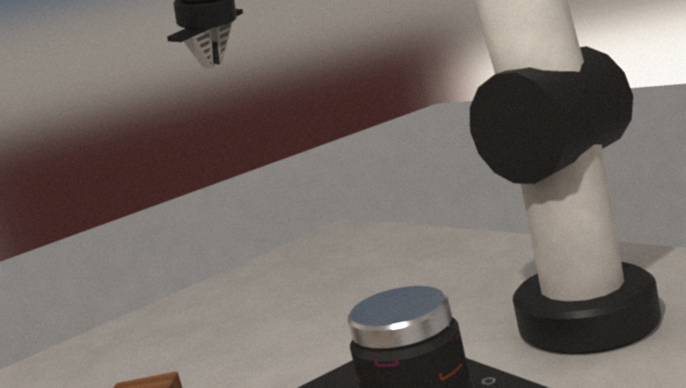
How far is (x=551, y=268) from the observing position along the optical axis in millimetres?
619

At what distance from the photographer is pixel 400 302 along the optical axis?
49.2 centimetres

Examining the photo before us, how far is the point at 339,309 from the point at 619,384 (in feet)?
1.070

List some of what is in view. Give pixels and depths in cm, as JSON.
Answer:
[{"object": "jar", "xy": [408, 340], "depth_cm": 46.2}]

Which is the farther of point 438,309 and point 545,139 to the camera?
point 545,139

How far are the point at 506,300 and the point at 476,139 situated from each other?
190 mm

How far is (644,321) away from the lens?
0.600 m

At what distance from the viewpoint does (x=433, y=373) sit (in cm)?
46.5

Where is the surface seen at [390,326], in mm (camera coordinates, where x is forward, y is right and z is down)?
(462, 27, 75)

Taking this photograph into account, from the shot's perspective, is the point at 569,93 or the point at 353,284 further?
the point at 353,284

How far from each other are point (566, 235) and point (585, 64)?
127 millimetres

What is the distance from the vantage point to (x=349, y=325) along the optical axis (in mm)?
483

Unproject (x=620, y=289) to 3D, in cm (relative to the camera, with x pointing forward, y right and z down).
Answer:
(61.5, 21.0, 7.3)

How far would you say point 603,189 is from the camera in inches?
23.76

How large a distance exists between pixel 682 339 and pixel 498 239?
1.089 ft

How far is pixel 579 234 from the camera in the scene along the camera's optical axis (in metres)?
0.600

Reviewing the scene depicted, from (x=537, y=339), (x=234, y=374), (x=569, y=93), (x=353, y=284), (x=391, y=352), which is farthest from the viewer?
(x=353, y=284)

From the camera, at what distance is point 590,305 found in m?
0.601
